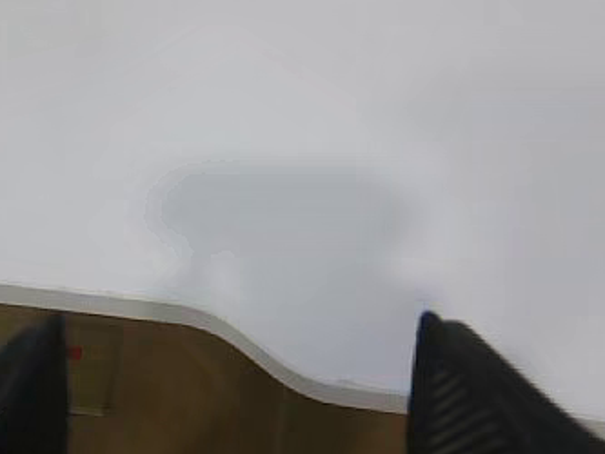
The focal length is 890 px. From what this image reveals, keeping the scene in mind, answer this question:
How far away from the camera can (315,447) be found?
47.99 inches

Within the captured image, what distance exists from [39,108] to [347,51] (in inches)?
5.73

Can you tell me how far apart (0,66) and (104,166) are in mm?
78

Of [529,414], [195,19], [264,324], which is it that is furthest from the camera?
[195,19]

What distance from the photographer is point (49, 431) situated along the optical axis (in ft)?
0.36

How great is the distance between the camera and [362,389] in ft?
1.11

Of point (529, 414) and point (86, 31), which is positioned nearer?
point (529, 414)

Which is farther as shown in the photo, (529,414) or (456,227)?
(456,227)

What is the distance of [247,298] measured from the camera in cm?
35.1

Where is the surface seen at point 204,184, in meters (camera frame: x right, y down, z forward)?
(-0.042, -0.018, 0.377)

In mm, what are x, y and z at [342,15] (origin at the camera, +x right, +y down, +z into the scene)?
(19, -103, 434)

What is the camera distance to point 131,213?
1.206 ft

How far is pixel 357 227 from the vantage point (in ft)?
1.22

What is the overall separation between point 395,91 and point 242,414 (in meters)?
0.90

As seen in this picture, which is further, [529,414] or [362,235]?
[362,235]

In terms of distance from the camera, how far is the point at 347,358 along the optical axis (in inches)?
13.45

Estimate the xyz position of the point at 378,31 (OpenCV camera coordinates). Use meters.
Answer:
(0.037, -0.094, 0.429)

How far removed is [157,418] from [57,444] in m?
1.15

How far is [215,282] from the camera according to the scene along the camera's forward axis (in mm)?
354

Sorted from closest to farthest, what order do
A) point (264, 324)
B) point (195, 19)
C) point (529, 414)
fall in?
1. point (529, 414)
2. point (264, 324)
3. point (195, 19)

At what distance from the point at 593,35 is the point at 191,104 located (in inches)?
7.65

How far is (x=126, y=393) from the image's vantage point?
124.6 centimetres
